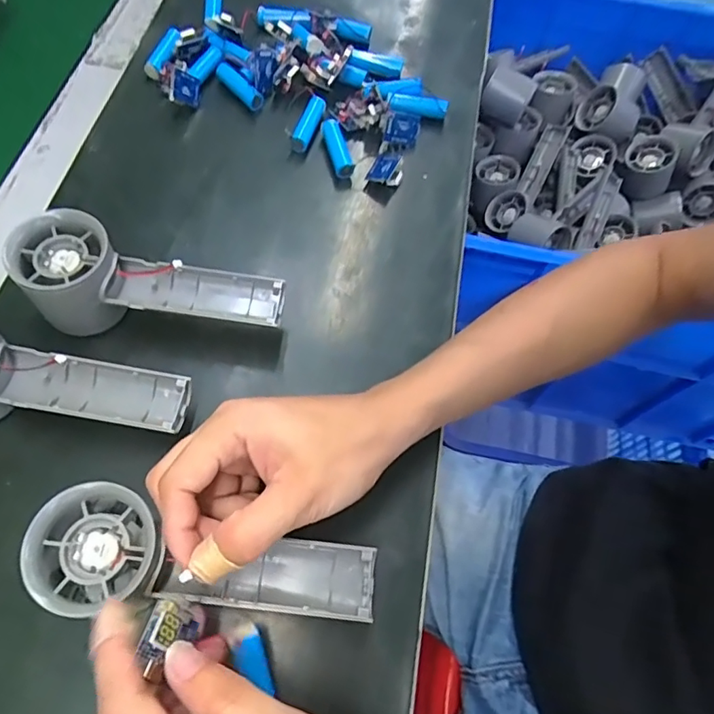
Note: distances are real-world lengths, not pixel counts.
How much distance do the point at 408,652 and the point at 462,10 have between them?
54.1cm

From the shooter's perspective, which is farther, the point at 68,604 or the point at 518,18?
the point at 518,18

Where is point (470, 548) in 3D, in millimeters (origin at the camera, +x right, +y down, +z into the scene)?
(95, 164, 451)

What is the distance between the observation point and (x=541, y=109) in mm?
721

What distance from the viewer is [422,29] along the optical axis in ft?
1.61

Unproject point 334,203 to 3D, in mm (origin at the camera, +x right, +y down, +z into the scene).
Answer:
(-19, -117, 411)

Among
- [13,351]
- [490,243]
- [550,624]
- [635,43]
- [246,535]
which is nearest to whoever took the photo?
[246,535]

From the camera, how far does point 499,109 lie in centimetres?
68.9

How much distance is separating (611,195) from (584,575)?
46.0 cm

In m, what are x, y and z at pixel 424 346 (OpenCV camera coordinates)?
(0.044, -0.006, 0.361)

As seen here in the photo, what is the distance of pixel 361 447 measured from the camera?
9.81 inches

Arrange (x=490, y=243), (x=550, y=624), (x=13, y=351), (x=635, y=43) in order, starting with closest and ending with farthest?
(x=13, y=351) → (x=550, y=624) → (x=490, y=243) → (x=635, y=43)

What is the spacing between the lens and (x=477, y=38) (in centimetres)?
50.0

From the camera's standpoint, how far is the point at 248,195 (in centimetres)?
40.4

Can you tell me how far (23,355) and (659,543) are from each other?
434 millimetres

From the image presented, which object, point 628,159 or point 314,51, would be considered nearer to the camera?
point 314,51

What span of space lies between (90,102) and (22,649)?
0.39m

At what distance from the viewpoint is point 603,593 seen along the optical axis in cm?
38.7

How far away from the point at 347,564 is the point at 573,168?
64.0cm

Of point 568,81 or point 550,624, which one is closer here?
point 550,624

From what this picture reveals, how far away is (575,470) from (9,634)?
1.454ft

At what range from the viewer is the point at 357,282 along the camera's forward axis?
14.68 inches

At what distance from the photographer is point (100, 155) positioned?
1.317 feet
